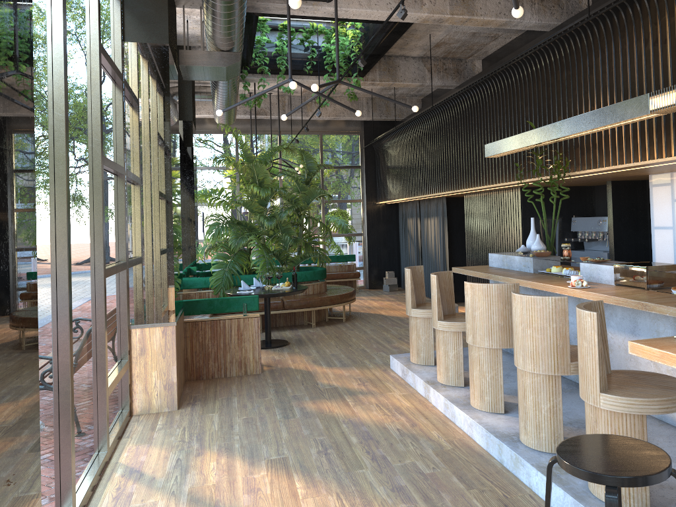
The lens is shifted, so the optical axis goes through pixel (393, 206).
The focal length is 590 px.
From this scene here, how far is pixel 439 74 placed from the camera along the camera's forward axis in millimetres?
10291

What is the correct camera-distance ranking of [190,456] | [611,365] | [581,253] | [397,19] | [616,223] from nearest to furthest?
[190,456], [611,365], [397,19], [616,223], [581,253]

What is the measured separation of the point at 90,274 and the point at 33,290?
284cm

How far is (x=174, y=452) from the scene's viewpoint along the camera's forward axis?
13.8 ft

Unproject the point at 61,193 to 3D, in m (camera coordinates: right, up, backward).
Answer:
(-1.82, 0.07, -3.21)

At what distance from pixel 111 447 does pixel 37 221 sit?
214cm

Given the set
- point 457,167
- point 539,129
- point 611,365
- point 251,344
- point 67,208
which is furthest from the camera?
point 457,167

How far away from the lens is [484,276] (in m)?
5.95

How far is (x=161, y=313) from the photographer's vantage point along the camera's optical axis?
204 inches

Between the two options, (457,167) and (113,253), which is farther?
(457,167)

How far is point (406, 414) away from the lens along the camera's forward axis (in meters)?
4.86

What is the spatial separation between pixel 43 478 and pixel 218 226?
7096mm

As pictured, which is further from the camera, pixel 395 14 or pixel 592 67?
pixel 395 14

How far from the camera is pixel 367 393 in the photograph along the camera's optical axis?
18.0 ft

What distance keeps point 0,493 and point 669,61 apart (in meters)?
5.12

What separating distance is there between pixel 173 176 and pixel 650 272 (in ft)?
13.5

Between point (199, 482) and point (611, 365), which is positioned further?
point (611, 365)

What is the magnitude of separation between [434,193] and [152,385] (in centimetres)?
611

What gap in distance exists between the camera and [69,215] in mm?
3257

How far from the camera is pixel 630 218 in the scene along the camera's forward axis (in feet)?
24.6

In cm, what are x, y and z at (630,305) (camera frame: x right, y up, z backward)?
(154, -64, -381)

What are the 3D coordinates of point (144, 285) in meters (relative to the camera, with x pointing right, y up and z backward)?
(-2.19, -0.69, -5.15)

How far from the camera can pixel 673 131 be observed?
4.76 meters
